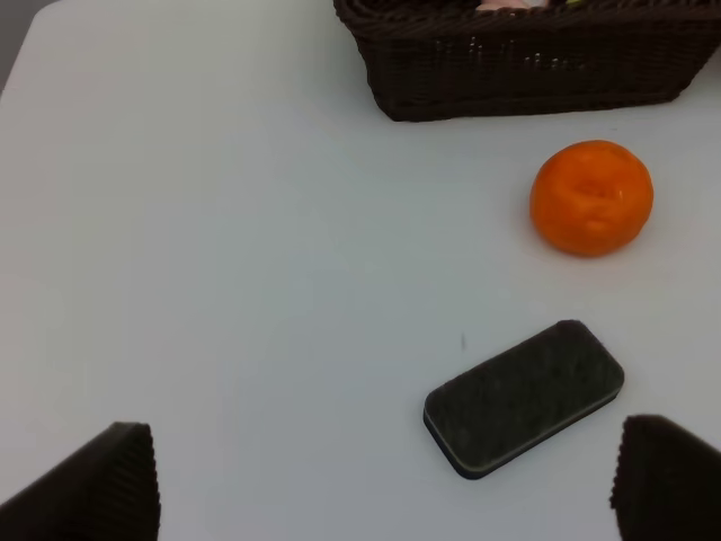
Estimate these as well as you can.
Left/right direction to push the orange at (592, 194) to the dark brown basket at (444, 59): left.
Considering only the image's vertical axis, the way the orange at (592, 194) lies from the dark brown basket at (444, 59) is down.
